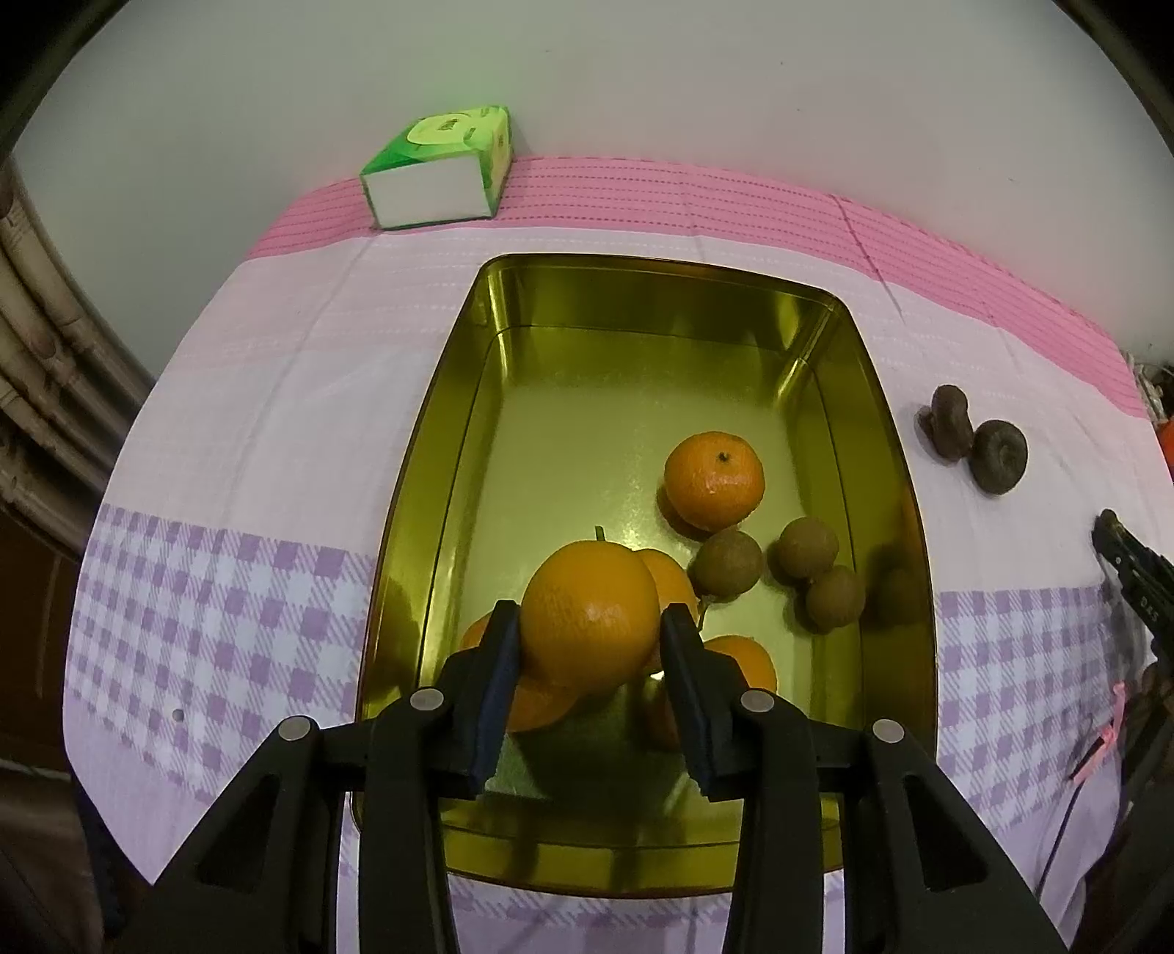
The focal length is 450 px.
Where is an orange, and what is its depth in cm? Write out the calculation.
Location: (715, 481)
Edge pixels: (686, 438), (740, 520)
Size in the image = √((740 − 686)² + (520 − 438)²) = 98 px
Actual size ≈ 3.6 cm
Distance from the camera = focal length × actual size / size in the image = 450 × 3.6 / 98 = 16.5 cm
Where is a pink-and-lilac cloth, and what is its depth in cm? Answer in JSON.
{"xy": [230, 564], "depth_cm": 16.4}
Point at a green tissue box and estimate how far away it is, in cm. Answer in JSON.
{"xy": [446, 166], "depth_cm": 24.3}
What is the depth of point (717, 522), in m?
0.16
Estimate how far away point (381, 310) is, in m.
0.24
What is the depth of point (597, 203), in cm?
29.6
